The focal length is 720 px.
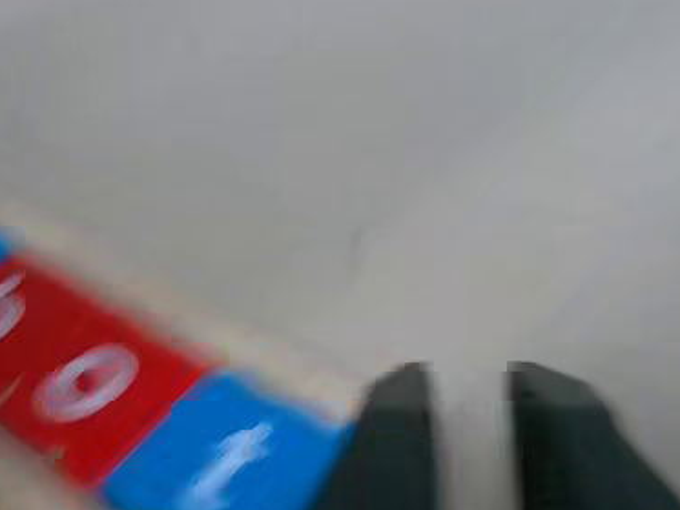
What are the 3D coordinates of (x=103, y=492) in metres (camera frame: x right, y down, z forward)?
(-0.037, 0.037, 0.113)

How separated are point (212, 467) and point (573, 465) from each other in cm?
6.0

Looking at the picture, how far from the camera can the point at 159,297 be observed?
0.489ft

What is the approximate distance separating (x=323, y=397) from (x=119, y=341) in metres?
0.04

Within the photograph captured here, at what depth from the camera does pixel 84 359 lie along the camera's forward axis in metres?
0.14

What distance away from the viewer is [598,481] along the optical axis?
0.07 m

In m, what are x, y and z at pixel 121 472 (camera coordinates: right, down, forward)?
(-0.034, 0.034, 0.115)

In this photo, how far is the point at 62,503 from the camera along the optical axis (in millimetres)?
114

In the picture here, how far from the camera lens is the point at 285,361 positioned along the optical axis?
0.14m

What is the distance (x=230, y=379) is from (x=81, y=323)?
0.04 metres

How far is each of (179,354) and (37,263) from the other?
0.151 feet

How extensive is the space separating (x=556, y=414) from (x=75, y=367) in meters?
0.09

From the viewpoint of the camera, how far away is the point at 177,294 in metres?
0.15

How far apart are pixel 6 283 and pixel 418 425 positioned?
112mm

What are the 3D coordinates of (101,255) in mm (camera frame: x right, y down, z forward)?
(-52, 0, 164)

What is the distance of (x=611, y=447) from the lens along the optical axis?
0.234 ft

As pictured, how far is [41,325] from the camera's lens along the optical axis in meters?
0.14

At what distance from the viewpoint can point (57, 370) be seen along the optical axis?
5.35 inches
